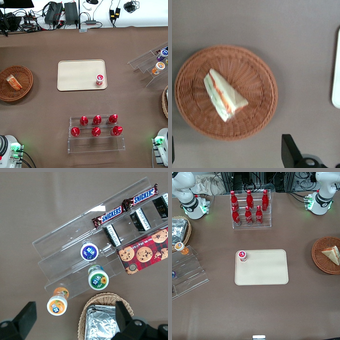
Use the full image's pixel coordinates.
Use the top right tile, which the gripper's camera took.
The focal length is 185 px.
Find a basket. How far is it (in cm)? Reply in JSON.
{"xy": [194, 111], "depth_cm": 56.5}
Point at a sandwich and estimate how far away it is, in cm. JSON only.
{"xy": [222, 95], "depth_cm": 47.3}
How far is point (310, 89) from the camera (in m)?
0.574
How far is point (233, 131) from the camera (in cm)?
57.8
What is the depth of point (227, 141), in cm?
57.3
